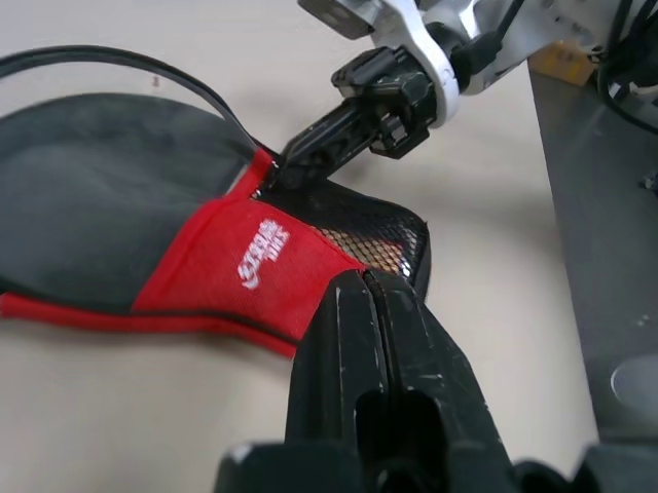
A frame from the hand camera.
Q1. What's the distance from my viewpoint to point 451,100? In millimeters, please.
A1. About 226 millimeters

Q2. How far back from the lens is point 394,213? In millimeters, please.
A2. About 233 millimeters

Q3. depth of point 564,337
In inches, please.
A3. About 8.9 inches

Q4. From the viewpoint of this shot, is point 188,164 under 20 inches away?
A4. Yes

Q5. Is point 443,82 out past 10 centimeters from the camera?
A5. Yes

